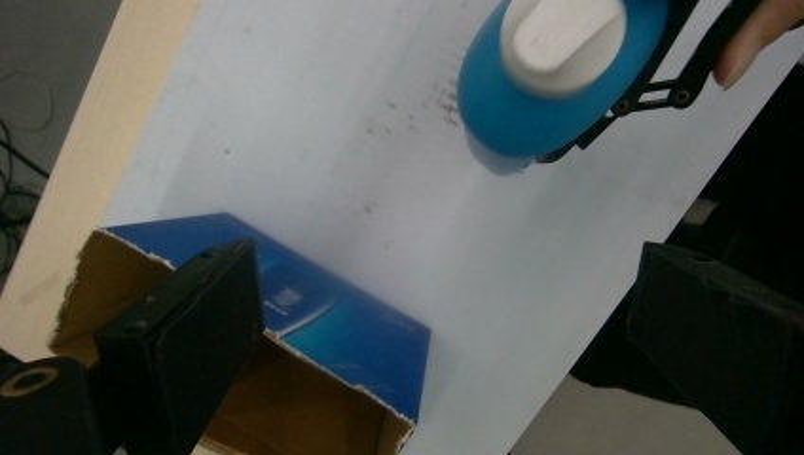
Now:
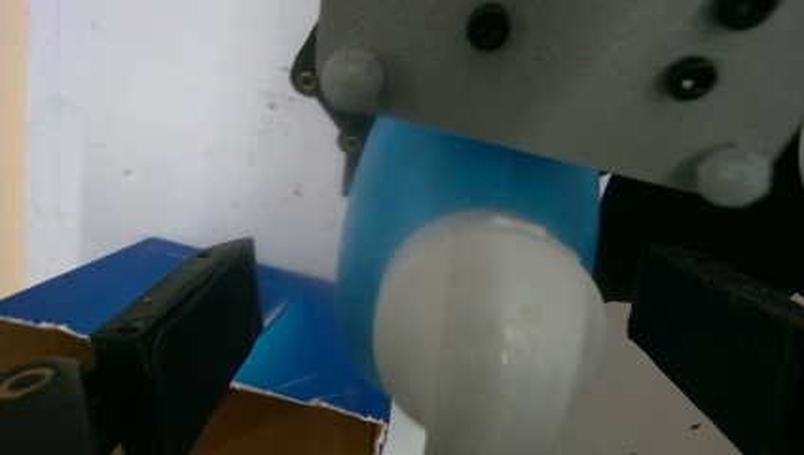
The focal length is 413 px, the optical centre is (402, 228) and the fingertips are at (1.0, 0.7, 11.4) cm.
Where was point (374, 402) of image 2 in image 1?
[407, 403]
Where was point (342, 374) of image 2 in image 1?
[382, 371]
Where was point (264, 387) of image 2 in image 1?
[319, 362]
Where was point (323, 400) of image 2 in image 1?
[366, 388]
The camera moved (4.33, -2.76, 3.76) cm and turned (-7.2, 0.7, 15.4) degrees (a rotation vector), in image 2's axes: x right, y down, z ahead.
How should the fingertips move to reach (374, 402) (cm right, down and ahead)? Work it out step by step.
Match in image 1: (407, 403)
Lens distortion: small
Corrected for the turn = (407, 403) rotated by (7.2, -0.7, -15.4) degrees = (439, 339)
Parallax in x = 439 − 374 = 65 px
Pixels from centre = 439 − 402 = 37 px
Depth = (focal length × move right − pixels from centre × move ahead) / parallax = (413 × 4.33 − 37 × 3.76) / 65 = (1788.29 − 139.12) / 65 = 1649.17 / 65 = 25.4 cm
Right of the camera = (x − centre x) × depth / focal length = (374 − 402) × 25.4 / 413 = -1.7 cm
Down from the camera = (y − centre y) × depth / focal length = (402 − 228) × 25.4 / 413 = 10.7 cm
Offset = (right, down, depth) − fingertips = (-1.7, 10.7, 25.4) − (1.0, 0.7, 11.4) = (-2.7, 10.0, 14.0) cm
Between the fingers? no
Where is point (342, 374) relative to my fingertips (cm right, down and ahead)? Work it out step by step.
Match in image 1: (382, 371)
Lens distortion: small
Corrected for the turn = (382, 371) rotated by (7.2, -0.7, -15.4) degrees = (408, 316)
Parallax in x = 408 − 342 = 66 px
Pixels from centre = 408 − 402 = 6 px
Depth = (focal length × move right − pixels from centre × move ahead) / parallax = (413 × 4.33 − 6 × 3.76) / 66 = (1788.29 − 22.56) / 66 = 1765.73 / 66 = 26.8 cm
Right of the camera = (x − centre x) × depth / focal length = (342 − 402) × 26.8 / 413 = -3.9 cm
Down from the camera = (y − centre y) × depth / focal length = (374 − 228) × 26.8 / 413 = 9.5 cm
Offset = (right, down, depth) − fingertips = (-3.9, 9.5, 26.8) − (1.0, 0.7, 11.4) = (-4.9, 8.8, 15.4) cm
Between the fingers? no
